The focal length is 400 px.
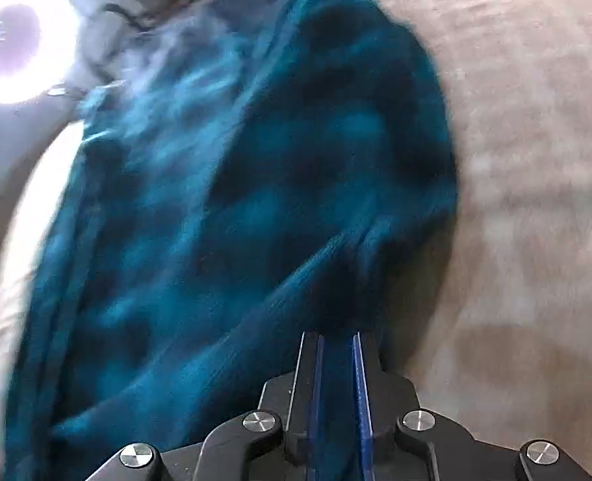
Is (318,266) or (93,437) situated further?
(93,437)

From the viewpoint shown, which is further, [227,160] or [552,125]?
[227,160]

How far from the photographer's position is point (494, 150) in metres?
0.189

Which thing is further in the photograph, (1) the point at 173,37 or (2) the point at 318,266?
(1) the point at 173,37

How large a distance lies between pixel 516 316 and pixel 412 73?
157 millimetres

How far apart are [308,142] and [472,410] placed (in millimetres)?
167

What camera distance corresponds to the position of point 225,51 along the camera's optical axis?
369 mm

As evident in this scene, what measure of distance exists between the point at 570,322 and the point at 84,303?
1.146 ft

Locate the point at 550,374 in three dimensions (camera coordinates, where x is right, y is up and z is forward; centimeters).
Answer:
(10.4, -5.6, 13.2)

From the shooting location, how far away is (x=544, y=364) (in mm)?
135

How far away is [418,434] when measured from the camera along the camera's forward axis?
0.226 ft

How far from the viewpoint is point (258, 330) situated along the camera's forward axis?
16.3 centimetres

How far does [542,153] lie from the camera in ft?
0.567

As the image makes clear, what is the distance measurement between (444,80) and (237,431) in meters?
0.235

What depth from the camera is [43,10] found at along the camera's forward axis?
0.588 meters

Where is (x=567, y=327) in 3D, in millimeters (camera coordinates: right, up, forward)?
(114, -37, 136)

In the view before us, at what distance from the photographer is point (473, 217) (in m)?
0.180
